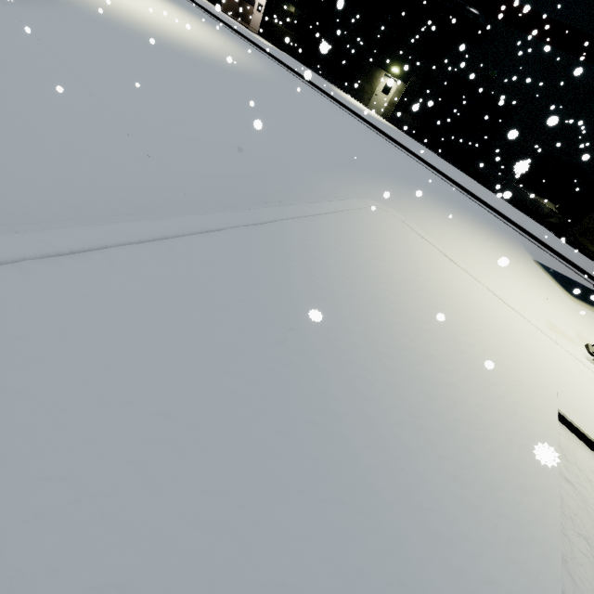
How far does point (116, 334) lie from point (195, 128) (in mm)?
6125

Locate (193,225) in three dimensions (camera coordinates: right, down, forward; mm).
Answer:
(-1322, -907, 3793)

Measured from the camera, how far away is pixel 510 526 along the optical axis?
2771 millimetres

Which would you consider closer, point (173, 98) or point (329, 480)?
point (329, 480)

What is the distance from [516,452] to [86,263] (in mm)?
5081

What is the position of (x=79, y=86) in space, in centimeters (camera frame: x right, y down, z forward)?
(-426, -411, 581)

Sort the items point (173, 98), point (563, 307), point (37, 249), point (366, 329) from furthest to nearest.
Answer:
point (563, 307)
point (173, 98)
point (366, 329)
point (37, 249)

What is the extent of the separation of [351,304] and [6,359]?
347cm

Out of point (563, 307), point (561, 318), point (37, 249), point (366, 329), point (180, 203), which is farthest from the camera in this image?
point (563, 307)

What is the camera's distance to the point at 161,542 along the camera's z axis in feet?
5.63

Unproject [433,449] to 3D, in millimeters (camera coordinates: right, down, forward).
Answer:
(1393, 1553, 3021)

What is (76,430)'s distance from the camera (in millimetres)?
1903

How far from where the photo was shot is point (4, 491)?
1598 millimetres

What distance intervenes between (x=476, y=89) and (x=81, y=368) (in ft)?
89.2

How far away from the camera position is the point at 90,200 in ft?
12.4

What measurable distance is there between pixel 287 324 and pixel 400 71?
27.1m

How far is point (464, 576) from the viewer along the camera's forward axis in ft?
7.54

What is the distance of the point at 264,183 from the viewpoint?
20.8 feet

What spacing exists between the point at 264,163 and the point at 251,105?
3.81 meters

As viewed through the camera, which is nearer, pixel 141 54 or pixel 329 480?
pixel 329 480

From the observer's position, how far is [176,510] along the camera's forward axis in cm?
184

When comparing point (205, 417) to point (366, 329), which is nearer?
point (205, 417)

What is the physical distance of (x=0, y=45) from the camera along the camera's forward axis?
18.4 feet
